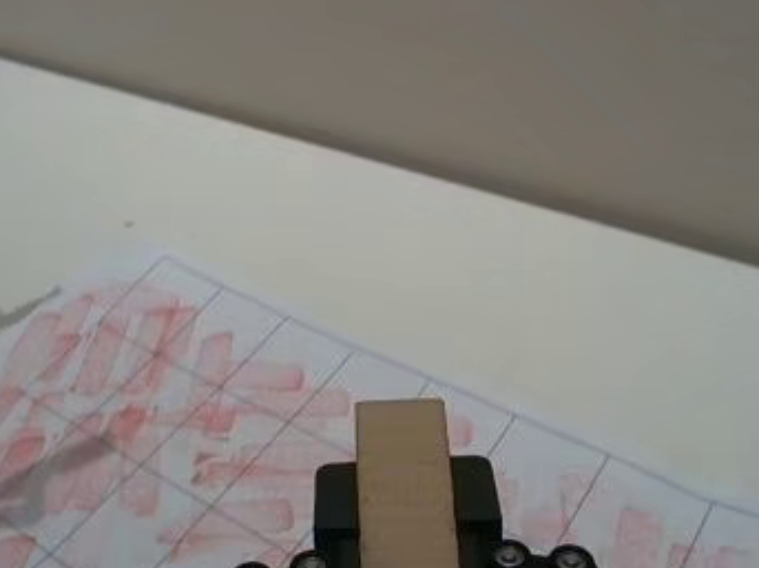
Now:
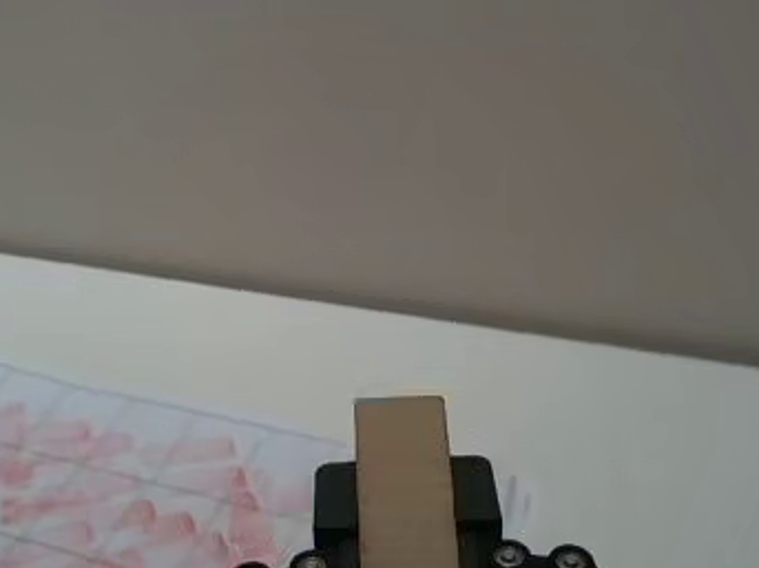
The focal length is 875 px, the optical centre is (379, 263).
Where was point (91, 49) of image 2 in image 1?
out of view
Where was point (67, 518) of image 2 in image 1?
[268, 489]
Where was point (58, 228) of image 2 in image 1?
[290, 121]
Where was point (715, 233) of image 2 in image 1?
out of view
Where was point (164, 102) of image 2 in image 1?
out of view
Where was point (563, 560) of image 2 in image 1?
on the gripper
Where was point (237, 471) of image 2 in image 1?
hidden
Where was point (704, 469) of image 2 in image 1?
out of view
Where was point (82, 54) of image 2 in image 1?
out of view
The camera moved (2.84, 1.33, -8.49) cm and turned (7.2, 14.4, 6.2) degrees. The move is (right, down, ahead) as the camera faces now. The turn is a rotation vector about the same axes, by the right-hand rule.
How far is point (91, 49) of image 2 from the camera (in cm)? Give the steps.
In image 1: out of view, so can't triangulate
Estimated depth ≈ 41.6 cm
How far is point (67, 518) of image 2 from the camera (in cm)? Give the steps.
In image 1: (268, 489)
Lens distortion: small
Without the rotation = (268, 489) rotated by (-7.2, -14.4, -6.2) degrees = (57, 655)
Parallax in y = 655 − 518 = 137 px
Pixels from centre = 655 − 263 = 392 px
Depth = (focal length × move down − pixels from centre × move ahead) / parallax = (875 × 1.33 − 392 × (-8.49)) / 137 = (1163.75 − (-3328.08)) / 137 = 4491.83 / 137 = 32.8 cm
